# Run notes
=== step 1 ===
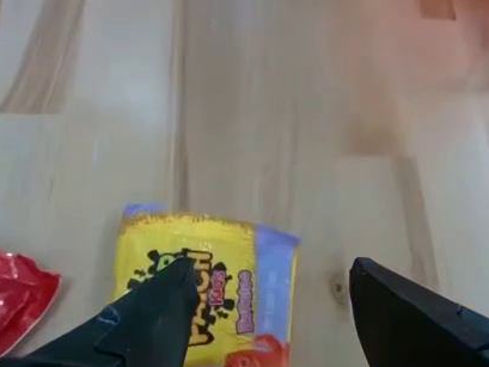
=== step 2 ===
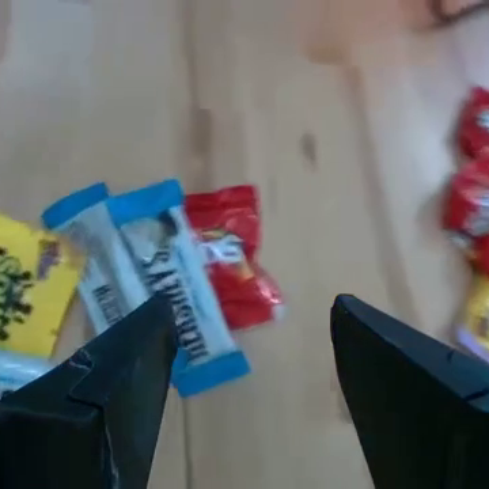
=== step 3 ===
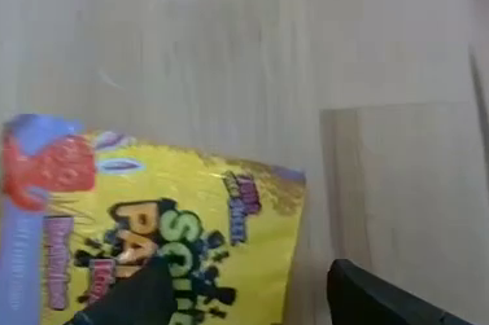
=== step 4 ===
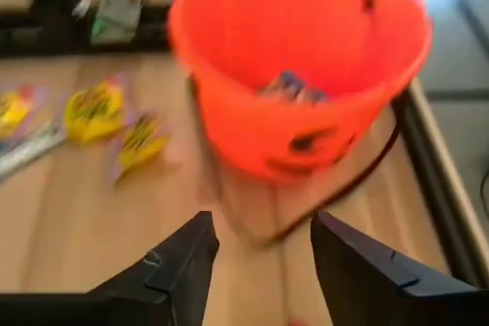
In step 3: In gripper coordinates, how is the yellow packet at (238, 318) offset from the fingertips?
0.5 centimeters to the left / 0.8 centimeters down / 0.5 centimeters back.

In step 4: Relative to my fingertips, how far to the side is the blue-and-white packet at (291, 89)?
3.9 centimeters to the right.

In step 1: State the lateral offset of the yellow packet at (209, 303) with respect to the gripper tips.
2.4 centimeters to the left.

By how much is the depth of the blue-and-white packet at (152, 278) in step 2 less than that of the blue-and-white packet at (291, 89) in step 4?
10.5 centimeters.

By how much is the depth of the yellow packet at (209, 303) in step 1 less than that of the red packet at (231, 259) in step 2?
5.9 centimeters.

